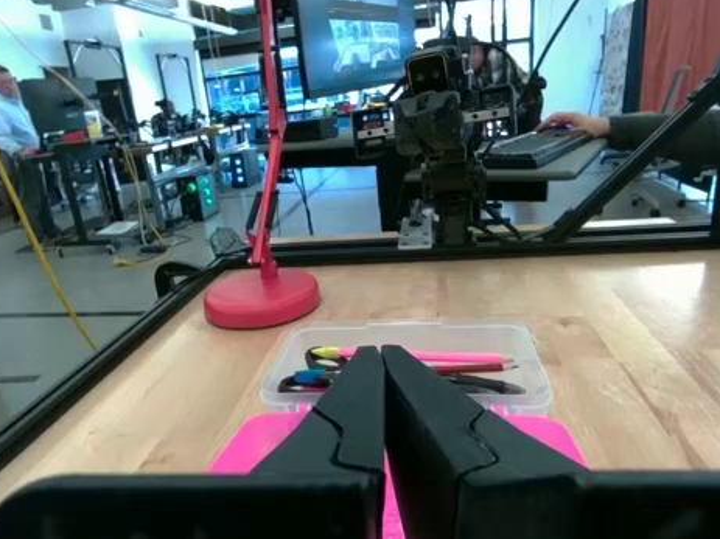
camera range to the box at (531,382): 0.414 m
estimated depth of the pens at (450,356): 0.445 m
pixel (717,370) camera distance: 0.437 m
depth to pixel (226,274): 0.776 m
